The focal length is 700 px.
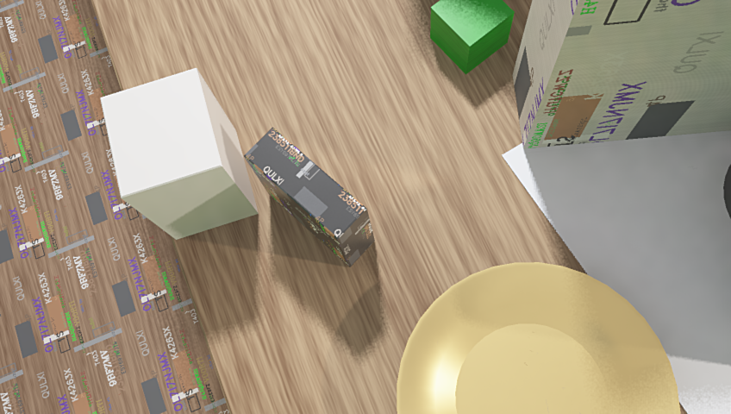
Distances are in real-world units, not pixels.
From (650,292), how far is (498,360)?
0.362 feet

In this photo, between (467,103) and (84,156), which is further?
(84,156)

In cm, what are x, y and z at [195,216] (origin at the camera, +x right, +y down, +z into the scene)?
(-11.4, 0.7, 46.6)

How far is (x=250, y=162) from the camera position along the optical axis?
428 millimetres

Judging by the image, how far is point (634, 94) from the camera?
421 millimetres

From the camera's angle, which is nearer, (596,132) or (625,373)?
(625,373)

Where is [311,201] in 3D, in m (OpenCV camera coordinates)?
(-0.032, -0.003, 0.415)

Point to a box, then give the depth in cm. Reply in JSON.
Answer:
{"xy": [311, 197], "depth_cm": 41.6}

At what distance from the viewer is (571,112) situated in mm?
441

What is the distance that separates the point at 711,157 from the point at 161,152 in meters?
0.368

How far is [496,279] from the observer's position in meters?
0.452

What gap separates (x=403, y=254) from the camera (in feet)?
1.577

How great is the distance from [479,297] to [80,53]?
1.474 metres

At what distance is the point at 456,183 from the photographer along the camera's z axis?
49.3cm

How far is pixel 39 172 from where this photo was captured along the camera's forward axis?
156.5 cm

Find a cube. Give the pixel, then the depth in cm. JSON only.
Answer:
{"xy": [470, 29], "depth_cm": 48.2}

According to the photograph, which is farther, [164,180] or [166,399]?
[166,399]

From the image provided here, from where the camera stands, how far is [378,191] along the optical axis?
0.496 m

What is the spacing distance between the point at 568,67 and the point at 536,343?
0.588ft
